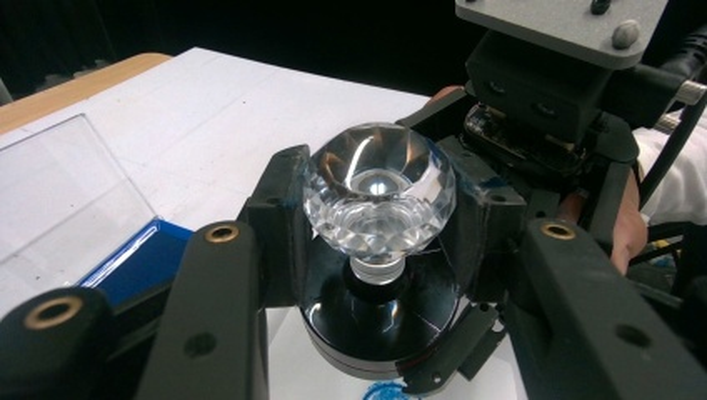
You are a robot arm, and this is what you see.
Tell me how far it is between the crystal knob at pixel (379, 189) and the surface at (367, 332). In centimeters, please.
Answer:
4 cm
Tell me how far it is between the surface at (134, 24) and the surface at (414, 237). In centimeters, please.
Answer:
137 cm
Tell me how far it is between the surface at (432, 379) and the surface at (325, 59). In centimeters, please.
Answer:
82 cm
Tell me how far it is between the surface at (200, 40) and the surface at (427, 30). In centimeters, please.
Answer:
67 cm
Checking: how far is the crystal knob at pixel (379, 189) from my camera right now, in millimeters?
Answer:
77 mm
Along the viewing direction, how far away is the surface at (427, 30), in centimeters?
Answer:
69 cm
